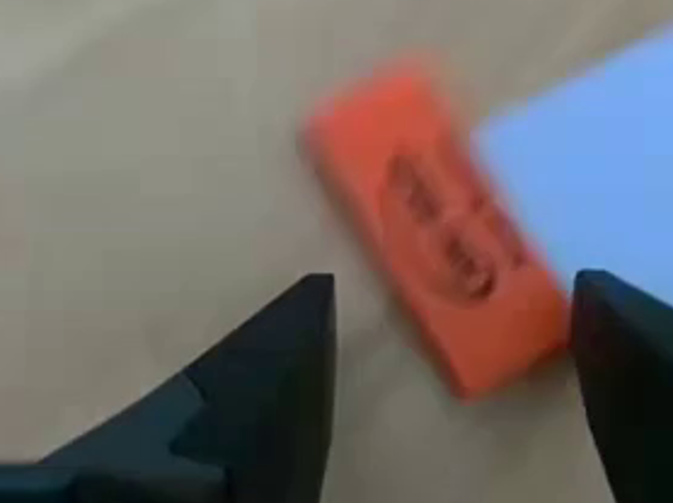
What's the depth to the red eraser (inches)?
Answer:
4.5 inches
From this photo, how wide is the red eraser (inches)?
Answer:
0.8 inches
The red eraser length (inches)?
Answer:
2.0 inches
